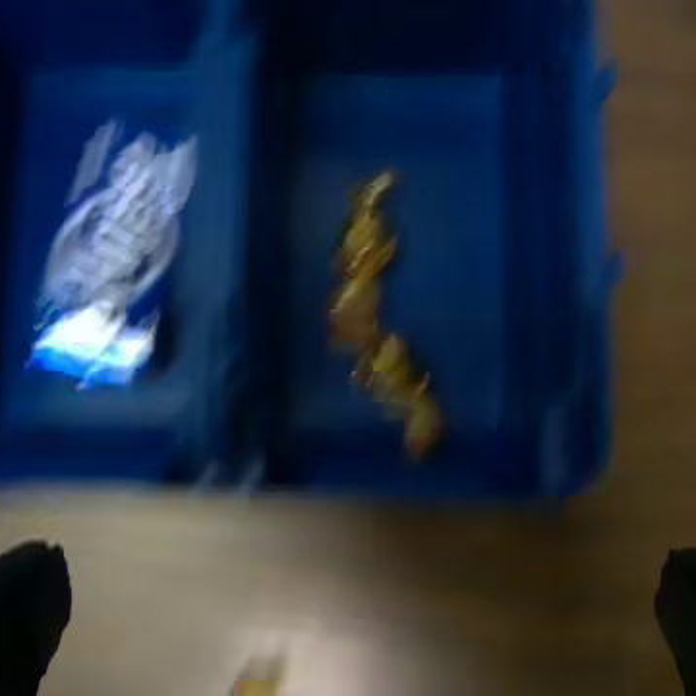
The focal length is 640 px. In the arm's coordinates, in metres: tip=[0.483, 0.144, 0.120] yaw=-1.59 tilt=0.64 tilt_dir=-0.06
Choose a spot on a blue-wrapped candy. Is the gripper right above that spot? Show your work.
Blue-wrapped candy: pixel (113, 244)
Where the gripper would land: (364, 497)
Gap right in the picture ≈ -0.074 m
Gap up in the picture ≈ 0.072 m
Picture right, in the arm's axes = (cos(yaw), sin(yaw)) = (cos(-1.59), sin(-1.59)) = (-0.019, -1.000)
Picture up, in the arm's axes = (-sin(yaw), cos(yaw)) = (1.000, -0.019)
Move = gap right * picture right + gap up * picture up = -0.074 * (-0.019, -1.000) + 0.072 * (1.000, -0.019) = (0.073, 0.073) m
Goal = tip + move = (0.483, 0.144) + (0.073, 0.073) = (0.556, 0.217) m
Length of the move = sqrt(0.073^2 + 0.073^2) = 0.103 m
Lined up (within 0.02 m)? 0.103 >= 0.02, so no
